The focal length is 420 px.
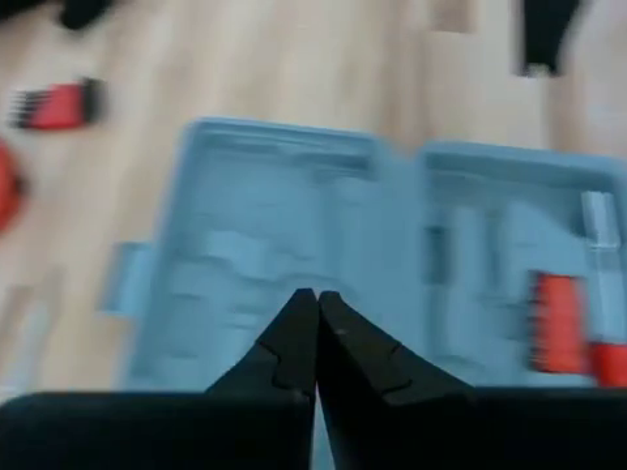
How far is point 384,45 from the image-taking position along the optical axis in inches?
11.98

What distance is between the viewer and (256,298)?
223mm

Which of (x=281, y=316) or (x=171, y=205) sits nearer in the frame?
(x=281, y=316)

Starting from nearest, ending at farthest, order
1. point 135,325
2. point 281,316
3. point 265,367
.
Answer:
point 265,367, point 281,316, point 135,325

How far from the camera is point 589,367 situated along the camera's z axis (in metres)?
0.213

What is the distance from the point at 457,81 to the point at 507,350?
17.9 centimetres

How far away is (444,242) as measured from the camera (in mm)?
235

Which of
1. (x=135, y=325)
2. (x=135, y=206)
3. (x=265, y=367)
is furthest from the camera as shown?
(x=135, y=206)

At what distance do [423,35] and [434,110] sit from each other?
6.5 centimetres

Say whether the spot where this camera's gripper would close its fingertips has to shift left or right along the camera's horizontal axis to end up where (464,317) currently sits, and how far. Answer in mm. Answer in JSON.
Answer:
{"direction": "right", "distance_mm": 74}

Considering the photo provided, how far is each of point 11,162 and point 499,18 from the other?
1.157 ft

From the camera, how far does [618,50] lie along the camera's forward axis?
30.6 centimetres

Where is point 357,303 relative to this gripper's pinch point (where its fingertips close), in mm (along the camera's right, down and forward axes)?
(21, 16, 113)

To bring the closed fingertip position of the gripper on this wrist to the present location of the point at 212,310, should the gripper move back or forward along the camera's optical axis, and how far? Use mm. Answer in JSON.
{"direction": "forward", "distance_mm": 111}

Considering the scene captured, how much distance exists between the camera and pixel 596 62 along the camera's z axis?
302mm

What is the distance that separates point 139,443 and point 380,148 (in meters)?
0.231

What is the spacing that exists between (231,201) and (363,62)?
0.463 feet

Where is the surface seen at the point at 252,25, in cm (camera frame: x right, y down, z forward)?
(-4.5, -15.5, 30.9)

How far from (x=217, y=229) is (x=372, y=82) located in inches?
5.82

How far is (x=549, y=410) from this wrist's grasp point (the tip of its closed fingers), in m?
0.076

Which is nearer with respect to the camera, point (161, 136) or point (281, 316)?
point (281, 316)

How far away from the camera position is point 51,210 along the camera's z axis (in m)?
0.249

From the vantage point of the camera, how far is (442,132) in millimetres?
277

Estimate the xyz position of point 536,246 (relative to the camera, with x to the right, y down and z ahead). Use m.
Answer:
(0.118, 0.006, 0.233)

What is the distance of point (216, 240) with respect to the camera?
0.770 feet

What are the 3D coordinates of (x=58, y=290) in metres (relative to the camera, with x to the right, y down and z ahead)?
(-0.147, 0.032, 0.230)

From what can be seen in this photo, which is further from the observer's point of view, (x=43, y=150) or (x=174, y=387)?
(x=43, y=150)
